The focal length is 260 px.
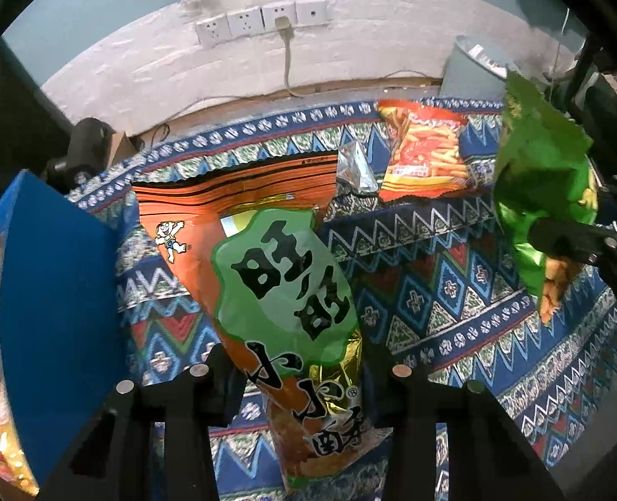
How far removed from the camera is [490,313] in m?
0.168

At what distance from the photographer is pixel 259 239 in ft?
0.260

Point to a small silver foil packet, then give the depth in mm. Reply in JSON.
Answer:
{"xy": [355, 167], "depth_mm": 180}

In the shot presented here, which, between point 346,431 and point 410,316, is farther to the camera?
point 410,316

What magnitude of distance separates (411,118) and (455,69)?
65.5 cm

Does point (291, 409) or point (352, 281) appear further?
point (352, 281)

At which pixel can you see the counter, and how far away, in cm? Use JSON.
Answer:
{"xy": [447, 266], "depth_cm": 18.1}

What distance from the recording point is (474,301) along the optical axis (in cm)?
17.2

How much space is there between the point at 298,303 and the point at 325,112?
0.587 ft

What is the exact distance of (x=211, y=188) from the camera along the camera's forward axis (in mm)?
84

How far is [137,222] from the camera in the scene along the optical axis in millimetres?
166

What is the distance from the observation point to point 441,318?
0.553 feet

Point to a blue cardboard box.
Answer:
(57, 291)

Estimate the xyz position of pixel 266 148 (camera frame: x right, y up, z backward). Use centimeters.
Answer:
(-3.2, 8.1, -19.1)

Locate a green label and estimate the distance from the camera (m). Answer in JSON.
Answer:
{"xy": [267, 258], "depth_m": 0.077}

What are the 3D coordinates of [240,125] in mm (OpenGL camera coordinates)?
(-55, 104, -191)

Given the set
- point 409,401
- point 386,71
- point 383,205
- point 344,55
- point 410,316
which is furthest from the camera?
point 386,71

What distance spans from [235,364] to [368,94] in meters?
0.870

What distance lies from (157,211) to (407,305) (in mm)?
163

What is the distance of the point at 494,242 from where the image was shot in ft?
0.611

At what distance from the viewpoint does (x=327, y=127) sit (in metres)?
0.195
